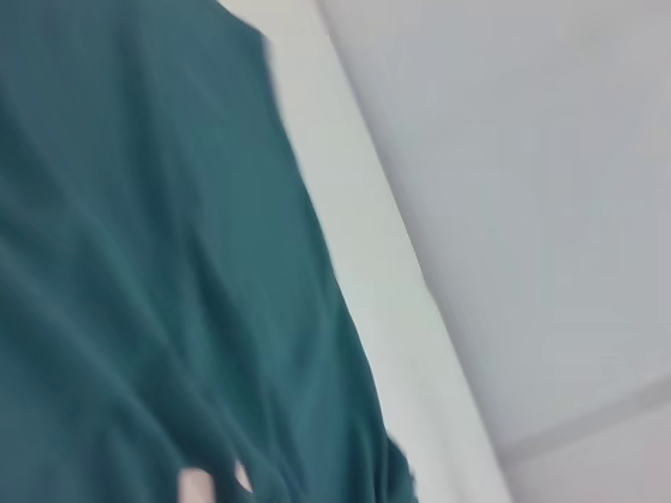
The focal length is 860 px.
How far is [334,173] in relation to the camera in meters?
0.80

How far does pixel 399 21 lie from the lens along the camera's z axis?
1.08 m

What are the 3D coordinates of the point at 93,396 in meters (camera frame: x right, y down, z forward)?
(-0.082, 0.049, 0.295)

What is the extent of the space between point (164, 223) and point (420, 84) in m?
0.69

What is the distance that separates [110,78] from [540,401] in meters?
0.60

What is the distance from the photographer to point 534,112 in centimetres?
97.7

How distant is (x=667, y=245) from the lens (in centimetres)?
87.7

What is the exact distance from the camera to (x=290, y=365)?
477 mm

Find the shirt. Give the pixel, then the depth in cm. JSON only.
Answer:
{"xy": [106, 298], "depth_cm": 33.1}

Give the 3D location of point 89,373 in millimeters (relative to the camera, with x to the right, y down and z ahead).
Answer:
(-84, 42, 296)

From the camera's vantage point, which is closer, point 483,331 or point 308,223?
point 308,223

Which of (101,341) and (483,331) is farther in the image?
(483,331)

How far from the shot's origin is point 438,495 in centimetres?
63.8

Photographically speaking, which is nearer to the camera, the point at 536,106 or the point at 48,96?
the point at 48,96

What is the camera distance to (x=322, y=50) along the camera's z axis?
103.4cm

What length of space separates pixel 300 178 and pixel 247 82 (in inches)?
3.33

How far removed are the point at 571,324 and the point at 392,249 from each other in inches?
8.22

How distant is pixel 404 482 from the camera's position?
50.7cm
